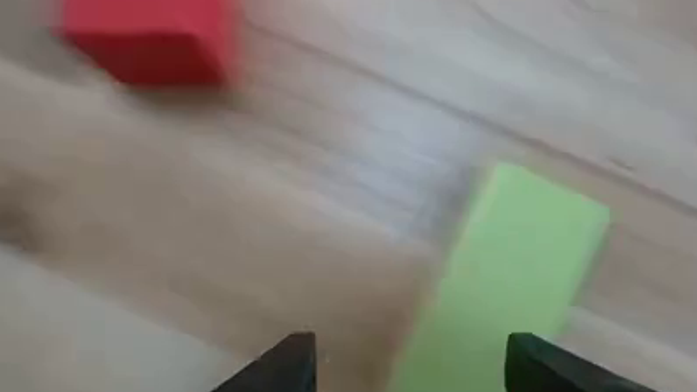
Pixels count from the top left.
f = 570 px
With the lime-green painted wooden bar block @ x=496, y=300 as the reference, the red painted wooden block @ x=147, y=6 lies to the left in the picture.
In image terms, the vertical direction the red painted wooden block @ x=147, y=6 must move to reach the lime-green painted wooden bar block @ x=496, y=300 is down.
